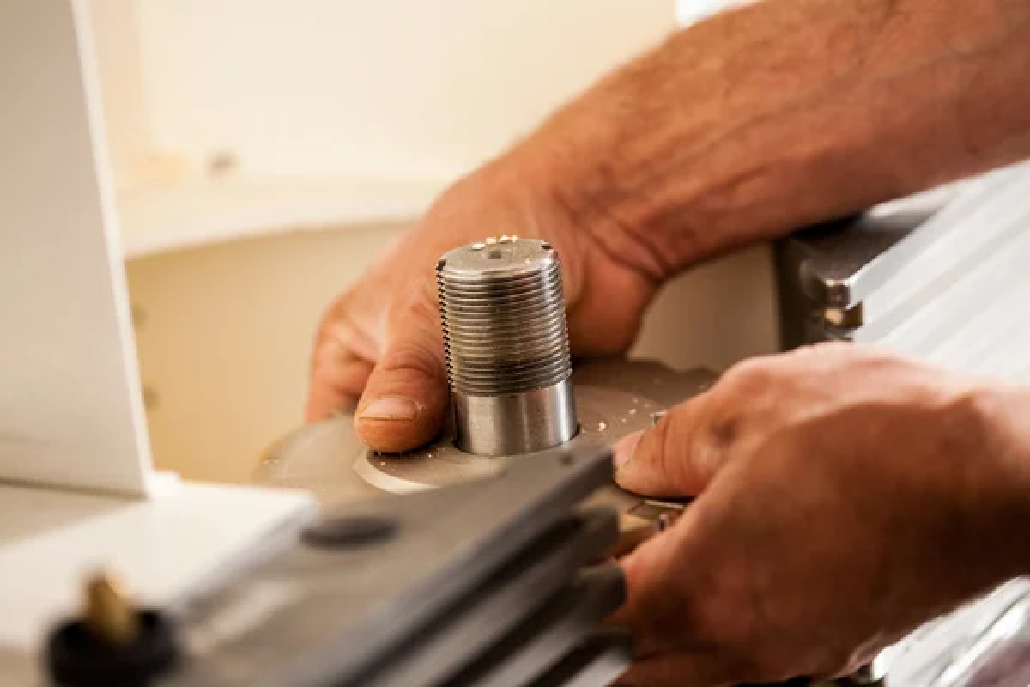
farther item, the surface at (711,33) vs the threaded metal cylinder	The surface at (711,33)
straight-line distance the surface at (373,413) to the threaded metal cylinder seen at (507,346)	48 millimeters
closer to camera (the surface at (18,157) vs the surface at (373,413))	The surface at (18,157)
